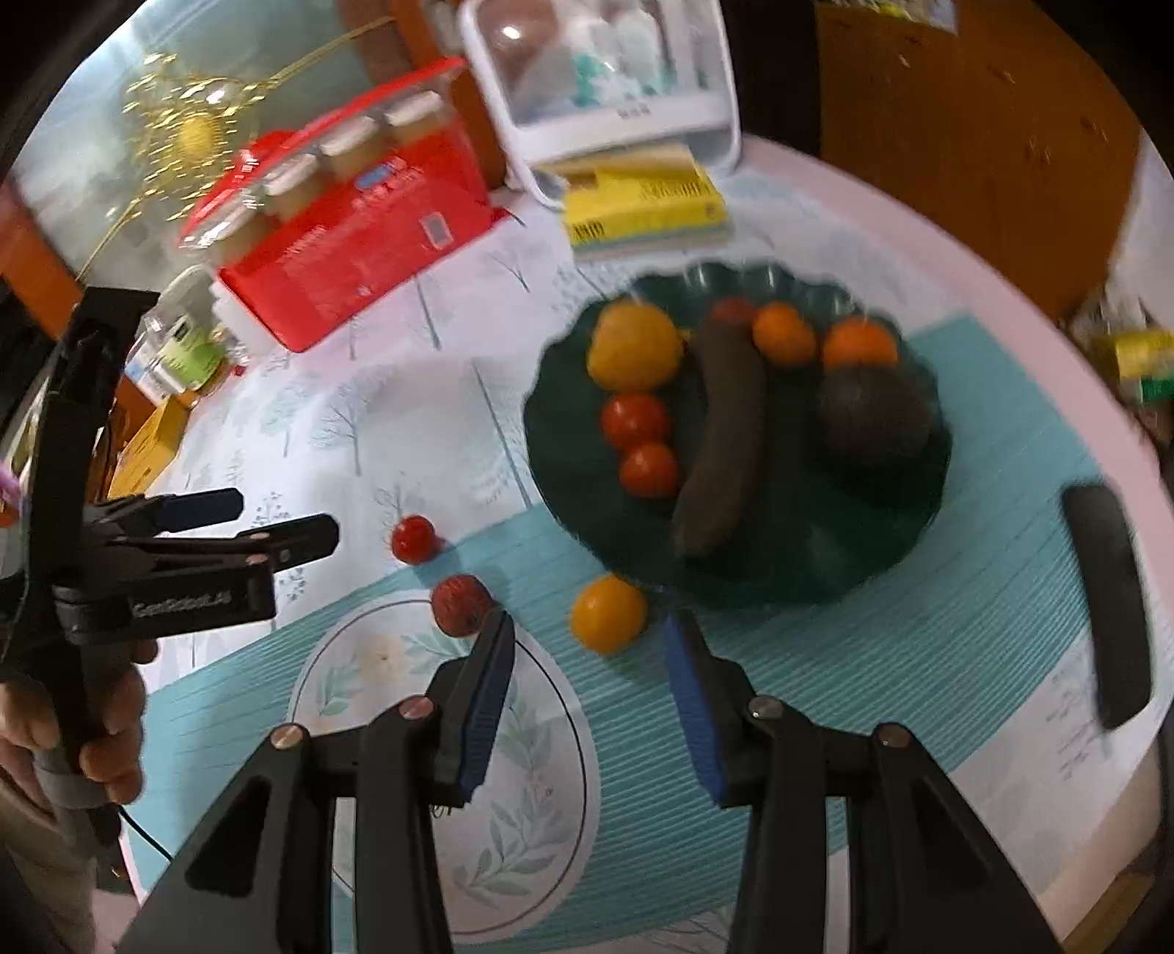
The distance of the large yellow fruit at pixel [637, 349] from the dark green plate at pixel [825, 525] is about 129 mm.
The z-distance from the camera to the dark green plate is 194 mm.
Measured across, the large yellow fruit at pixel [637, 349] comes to 49 mm.
